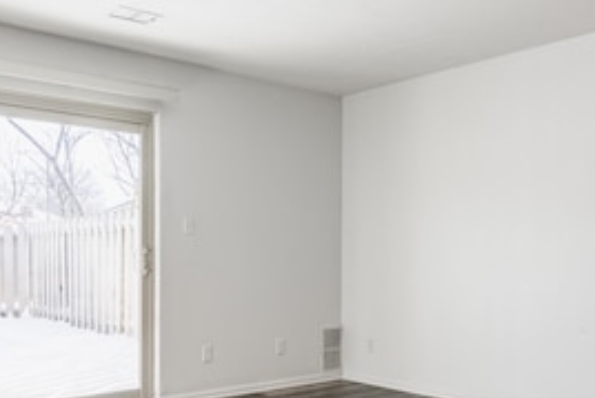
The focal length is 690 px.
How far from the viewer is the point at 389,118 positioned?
5772 mm

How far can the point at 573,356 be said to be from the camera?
14.8 ft

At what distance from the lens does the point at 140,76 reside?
4.80m

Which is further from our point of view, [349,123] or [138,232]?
[349,123]

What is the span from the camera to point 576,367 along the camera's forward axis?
450 centimetres

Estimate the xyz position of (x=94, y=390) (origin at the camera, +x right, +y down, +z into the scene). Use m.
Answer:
(-1.40, 1.31, 4.57)

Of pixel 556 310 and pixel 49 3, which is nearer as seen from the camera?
pixel 49 3

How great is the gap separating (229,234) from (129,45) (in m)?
1.54

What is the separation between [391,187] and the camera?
5714mm

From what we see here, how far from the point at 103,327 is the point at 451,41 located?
3044mm

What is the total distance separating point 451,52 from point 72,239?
2.89m

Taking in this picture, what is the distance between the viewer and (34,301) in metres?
4.35

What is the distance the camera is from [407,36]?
15.0 ft

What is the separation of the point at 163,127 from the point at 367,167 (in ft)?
6.07

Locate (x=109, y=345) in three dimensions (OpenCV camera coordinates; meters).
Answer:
(-1.33, 1.04, 4.75)

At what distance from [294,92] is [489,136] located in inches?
64.1

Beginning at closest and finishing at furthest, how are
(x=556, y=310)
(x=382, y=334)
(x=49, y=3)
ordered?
(x=49, y=3) < (x=556, y=310) < (x=382, y=334)

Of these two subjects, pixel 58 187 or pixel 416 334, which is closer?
pixel 58 187

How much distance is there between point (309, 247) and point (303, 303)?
18.4 inches

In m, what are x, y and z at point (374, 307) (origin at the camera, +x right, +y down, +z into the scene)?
(0.63, 0.92, 5.77)

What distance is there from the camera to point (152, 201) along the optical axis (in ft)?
16.1

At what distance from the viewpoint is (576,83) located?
183 inches

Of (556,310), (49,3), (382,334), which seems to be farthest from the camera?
(382,334)
